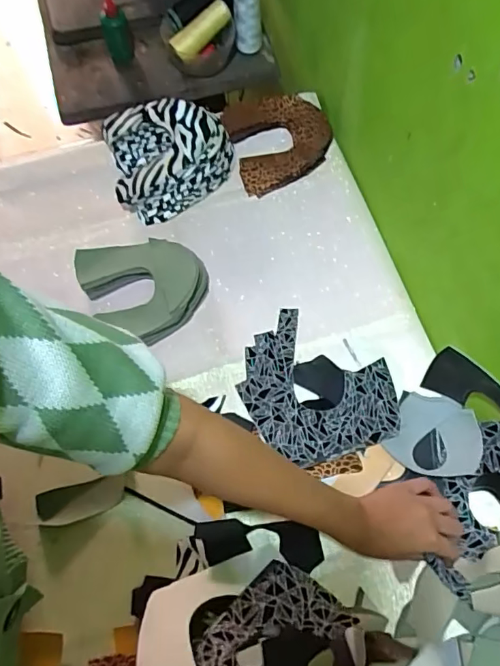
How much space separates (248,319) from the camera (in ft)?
2.208

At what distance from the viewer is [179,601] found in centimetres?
52.9

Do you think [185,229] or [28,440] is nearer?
[28,440]

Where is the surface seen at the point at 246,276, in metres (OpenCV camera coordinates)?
(-0.004, -0.080, 0.703)

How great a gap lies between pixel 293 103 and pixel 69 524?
26.28 inches

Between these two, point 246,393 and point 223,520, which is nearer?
point 223,520

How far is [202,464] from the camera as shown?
1.287ft

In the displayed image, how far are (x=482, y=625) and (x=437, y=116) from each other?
1.763ft

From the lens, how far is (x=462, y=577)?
53.7 centimetres

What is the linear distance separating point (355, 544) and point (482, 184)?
37.8 cm

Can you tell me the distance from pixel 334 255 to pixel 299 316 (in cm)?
11.5

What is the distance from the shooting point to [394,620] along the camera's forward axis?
0.538m

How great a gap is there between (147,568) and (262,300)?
36.0 cm

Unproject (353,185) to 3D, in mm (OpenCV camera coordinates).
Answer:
(162, -229, 774)

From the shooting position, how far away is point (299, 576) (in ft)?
1.779

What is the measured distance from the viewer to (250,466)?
1.315ft

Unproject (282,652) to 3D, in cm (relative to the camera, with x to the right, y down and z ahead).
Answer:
(3.0, 29.6, 46.1)

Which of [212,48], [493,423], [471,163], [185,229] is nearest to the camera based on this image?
[471,163]

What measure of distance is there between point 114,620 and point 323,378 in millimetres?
363

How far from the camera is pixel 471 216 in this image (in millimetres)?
528

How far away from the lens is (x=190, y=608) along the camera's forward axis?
518 millimetres

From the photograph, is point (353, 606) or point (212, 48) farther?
point (212, 48)

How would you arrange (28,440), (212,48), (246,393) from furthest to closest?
(212,48) > (246,393) > (28,440)
